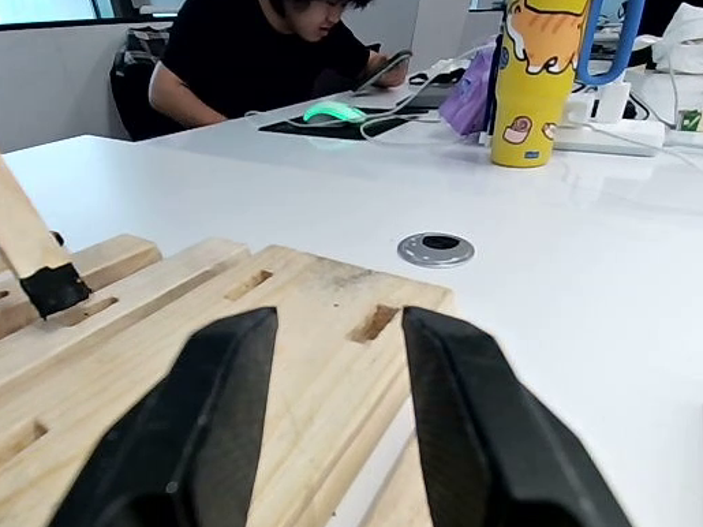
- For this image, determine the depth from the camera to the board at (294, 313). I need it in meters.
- Approximately 0.216 meters
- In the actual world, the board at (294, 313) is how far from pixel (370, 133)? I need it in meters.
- Approximately 0.581 meters
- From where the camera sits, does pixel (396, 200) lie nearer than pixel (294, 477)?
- No
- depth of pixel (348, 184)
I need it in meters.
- Approximately 0.489 meters
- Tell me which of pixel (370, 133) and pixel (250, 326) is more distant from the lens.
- Pixel (370, 133)
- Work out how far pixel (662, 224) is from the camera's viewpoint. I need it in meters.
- Approximately 0.367 meters
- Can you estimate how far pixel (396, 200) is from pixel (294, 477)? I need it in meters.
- Approximately 0.341 meters
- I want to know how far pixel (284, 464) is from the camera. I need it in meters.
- Approximately 0.135 meters
